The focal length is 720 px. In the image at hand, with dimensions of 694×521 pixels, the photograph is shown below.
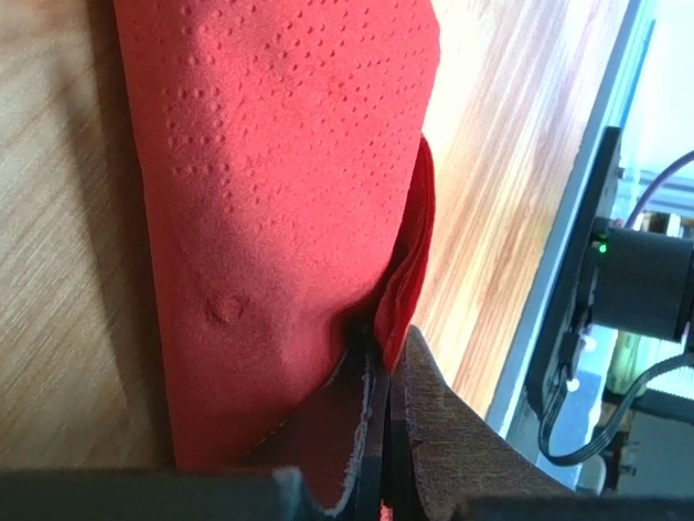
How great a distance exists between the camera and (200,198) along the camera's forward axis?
0.274ft

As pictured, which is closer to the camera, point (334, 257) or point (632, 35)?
point (334, 257)

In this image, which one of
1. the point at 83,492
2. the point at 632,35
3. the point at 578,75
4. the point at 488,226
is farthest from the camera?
the point at 632,35

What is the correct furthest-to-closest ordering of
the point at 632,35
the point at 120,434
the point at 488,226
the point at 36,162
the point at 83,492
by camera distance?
the point at 632,35 → the point at 488,226 → the point at 120,434 → the point at 36,162 → the point at 83,492

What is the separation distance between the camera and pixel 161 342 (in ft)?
0.313

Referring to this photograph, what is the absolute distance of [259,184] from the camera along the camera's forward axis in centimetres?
8.7

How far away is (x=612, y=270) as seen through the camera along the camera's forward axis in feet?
1.347

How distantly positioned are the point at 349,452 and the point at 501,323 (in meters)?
0.225

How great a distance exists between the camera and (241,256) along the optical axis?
0.294 feet

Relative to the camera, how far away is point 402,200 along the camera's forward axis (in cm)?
10.8

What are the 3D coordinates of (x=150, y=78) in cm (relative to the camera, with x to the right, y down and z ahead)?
(-2.1, -1.9, 7.6)

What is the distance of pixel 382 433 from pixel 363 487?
0.073ft

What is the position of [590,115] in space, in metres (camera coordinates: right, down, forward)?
(0.152, -0.090, 0.436)

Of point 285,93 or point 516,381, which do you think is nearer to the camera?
point 285,93

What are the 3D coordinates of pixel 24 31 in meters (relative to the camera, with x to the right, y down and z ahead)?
(-0.031, -0.022, 0.071)

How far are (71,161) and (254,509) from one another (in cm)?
5.8

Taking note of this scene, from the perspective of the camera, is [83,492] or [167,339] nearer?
[83,492]

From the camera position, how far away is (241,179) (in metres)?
0.084

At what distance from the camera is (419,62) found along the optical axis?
9.3cm

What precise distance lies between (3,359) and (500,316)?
0.240 meters

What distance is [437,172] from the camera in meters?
0.188

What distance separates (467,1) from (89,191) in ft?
0.421
